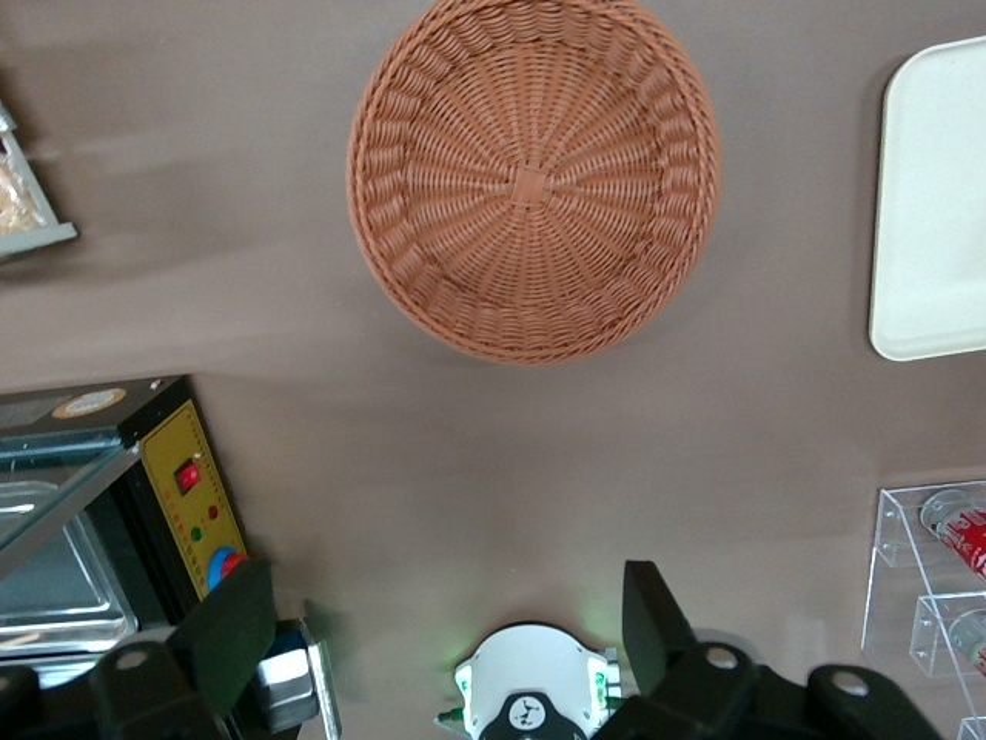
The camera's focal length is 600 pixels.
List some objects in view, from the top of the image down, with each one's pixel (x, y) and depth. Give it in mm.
round wicker basket: [530, 181], 506 mm
white rectangular tray: [929, 290], 543 mm
clear acrylic rack: [918, 586], 673 mm

